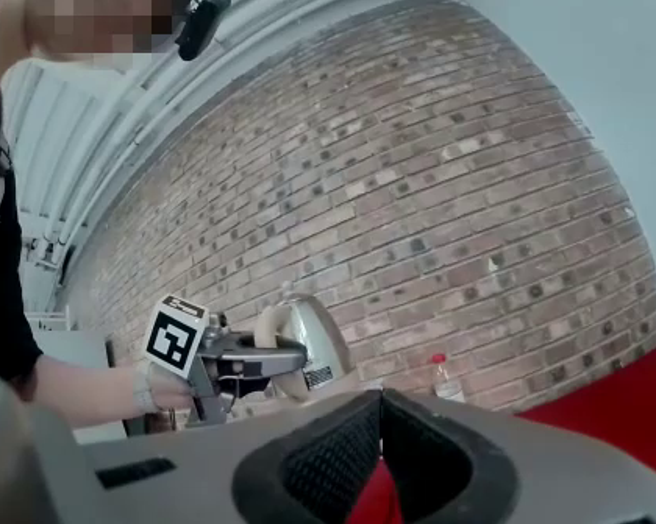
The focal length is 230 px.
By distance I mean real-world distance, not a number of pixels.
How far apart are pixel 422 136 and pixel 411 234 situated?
1.068ft

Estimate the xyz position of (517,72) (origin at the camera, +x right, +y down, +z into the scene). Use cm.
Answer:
(62.0, -69.8, 53.2)

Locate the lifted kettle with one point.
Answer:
(300,339)

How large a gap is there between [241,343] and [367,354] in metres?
0.417

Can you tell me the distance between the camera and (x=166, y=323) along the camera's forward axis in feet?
0.785

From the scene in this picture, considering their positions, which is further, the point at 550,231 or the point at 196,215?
the point at 196,215

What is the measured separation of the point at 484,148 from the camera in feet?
1.835

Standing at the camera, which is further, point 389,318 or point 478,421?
point 389,318

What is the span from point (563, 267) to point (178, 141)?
1.864 metres

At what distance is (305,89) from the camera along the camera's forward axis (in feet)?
2.924

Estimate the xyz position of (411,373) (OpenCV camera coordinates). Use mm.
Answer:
(215, 301, 561)

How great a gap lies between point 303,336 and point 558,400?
0.653 meters

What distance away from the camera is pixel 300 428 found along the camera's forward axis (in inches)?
2.48

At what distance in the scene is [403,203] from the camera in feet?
2.105

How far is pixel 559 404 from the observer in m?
0.339

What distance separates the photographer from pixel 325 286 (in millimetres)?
707

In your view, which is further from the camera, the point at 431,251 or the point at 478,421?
the point at 431,251

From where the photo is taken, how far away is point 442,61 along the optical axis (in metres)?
0.657
